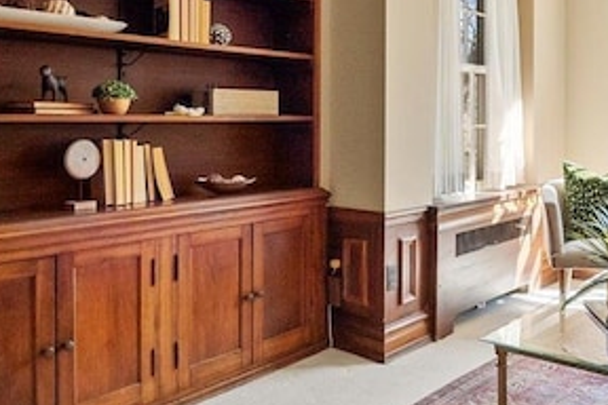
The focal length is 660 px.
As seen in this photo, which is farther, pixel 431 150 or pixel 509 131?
pixel 509 131

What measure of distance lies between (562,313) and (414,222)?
1.13 meters

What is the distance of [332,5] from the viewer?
3440mm

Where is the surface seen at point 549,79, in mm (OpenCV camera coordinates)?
(1784, -894, 4529)

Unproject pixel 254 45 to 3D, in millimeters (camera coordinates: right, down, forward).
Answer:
(-247, -832, 3531)

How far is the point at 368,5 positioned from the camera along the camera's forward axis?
10.7 feet

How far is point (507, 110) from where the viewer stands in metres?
4.19

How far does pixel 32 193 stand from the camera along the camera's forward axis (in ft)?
9.63

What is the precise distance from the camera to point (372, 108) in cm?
330

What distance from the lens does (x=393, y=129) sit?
3.29 metres

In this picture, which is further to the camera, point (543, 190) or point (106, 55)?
point (543, 190)

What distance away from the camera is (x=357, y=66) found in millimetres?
3356

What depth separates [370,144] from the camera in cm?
333

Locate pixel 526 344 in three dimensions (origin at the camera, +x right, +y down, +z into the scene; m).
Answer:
(0.75, 0.48, 2.19)

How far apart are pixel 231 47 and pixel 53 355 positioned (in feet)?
4.65

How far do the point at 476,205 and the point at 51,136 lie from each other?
7.17ft

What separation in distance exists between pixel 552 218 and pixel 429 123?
104 cm

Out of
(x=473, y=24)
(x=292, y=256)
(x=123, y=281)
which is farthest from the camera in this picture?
(x=473, y=24)

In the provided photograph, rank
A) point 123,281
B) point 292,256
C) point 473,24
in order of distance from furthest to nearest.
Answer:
point 473,24 > point 292,256 > point 123,281

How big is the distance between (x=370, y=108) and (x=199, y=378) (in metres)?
1.45

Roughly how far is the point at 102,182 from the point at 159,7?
0.79 m

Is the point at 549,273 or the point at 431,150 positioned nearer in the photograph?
the point at 431,150

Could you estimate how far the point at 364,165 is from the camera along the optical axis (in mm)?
3375
